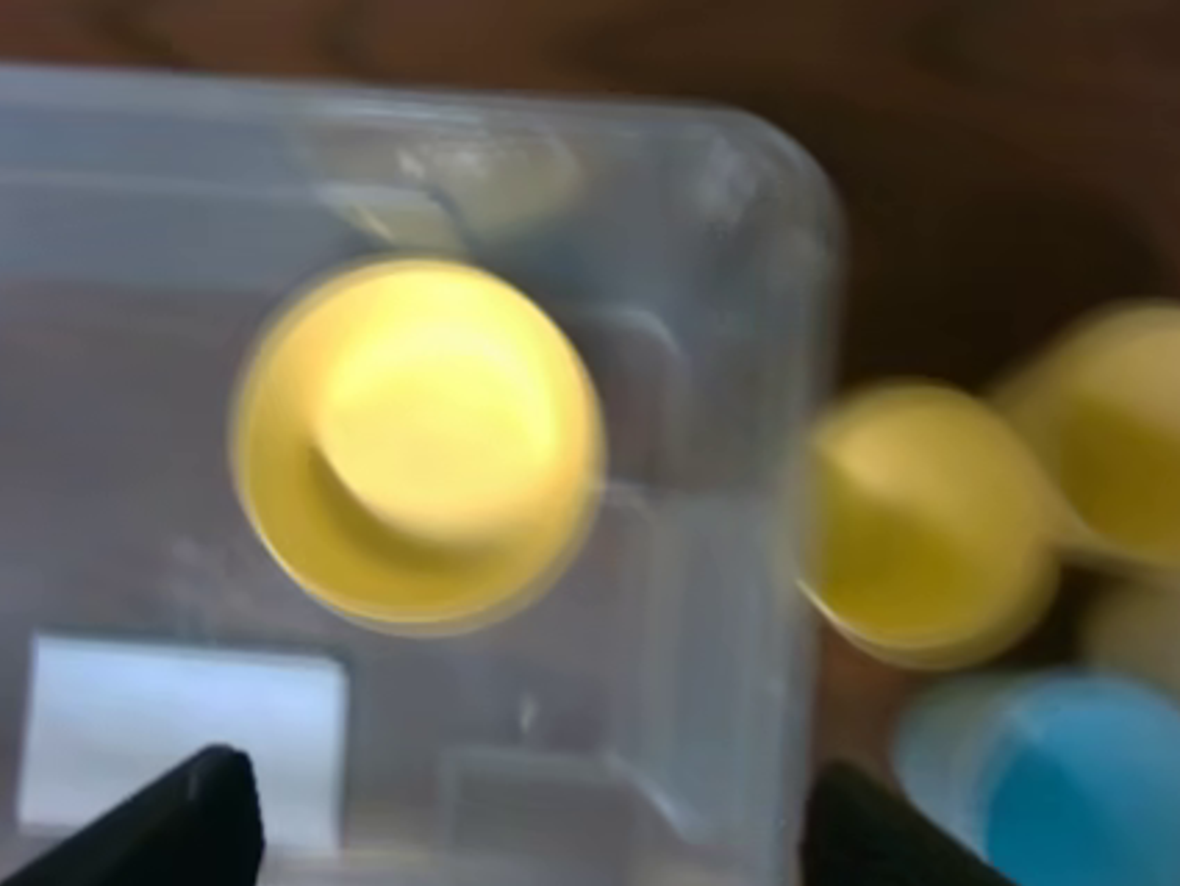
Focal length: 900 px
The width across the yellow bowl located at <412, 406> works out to 13 centimeters.
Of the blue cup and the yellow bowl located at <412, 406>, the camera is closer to the blue cup.
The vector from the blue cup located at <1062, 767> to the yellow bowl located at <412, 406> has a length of 24 centimeters.
